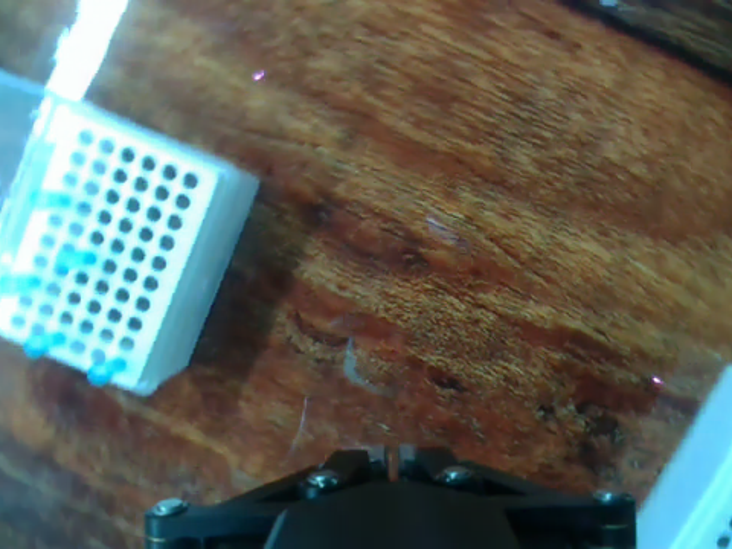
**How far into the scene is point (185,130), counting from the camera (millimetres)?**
Close to 386 mm.

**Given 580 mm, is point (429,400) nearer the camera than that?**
Yes

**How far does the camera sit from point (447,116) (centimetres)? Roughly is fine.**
Depth: 37 cm.

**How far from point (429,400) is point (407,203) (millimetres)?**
Close to 110 mm.

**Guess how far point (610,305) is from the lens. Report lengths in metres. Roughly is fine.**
Depth: 0.37 m.

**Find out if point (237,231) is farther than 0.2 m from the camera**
Yes

